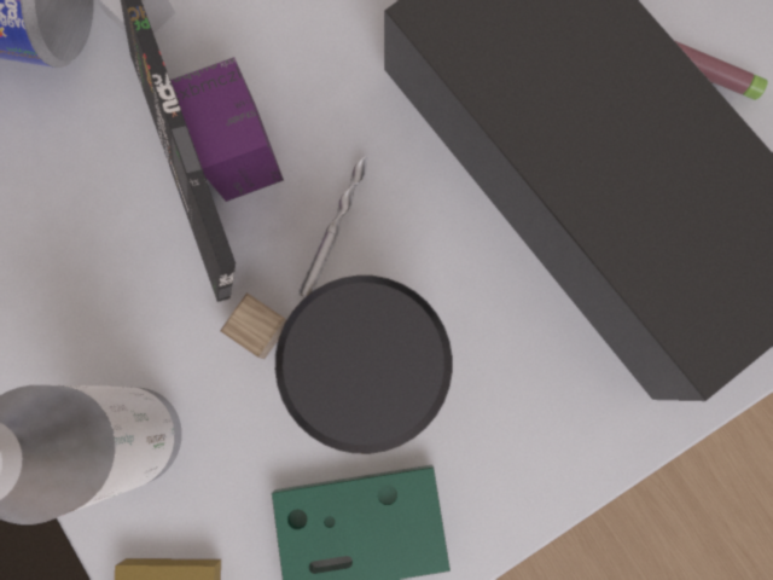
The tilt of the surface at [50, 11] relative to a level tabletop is 90°.
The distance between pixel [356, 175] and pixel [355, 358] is 6.0 inches.
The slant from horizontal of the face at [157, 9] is 90°.
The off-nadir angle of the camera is 8°.
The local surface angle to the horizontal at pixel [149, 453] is 90°.
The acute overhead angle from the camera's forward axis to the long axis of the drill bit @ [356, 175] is 22°.
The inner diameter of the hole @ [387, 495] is 0.4 inches.
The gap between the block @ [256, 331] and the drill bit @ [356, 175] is 0.6 inches.
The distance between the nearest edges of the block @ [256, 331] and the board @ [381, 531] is 2.8 inches.
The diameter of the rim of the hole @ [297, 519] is 0.4 inches.
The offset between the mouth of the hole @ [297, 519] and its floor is 0.4 inches.
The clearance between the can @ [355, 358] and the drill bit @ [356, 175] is 0.6 inches.
